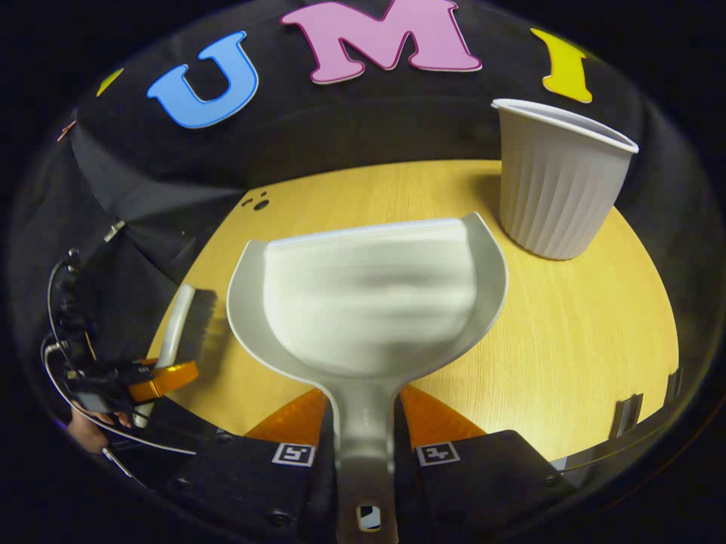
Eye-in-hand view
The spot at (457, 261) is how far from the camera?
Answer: 17.0 centimeters
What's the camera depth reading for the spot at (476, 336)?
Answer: 12.0 centimeters
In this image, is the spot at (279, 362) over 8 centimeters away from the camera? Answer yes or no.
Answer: Yes
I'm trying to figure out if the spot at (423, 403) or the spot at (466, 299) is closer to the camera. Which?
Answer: The spot at (423, 403)
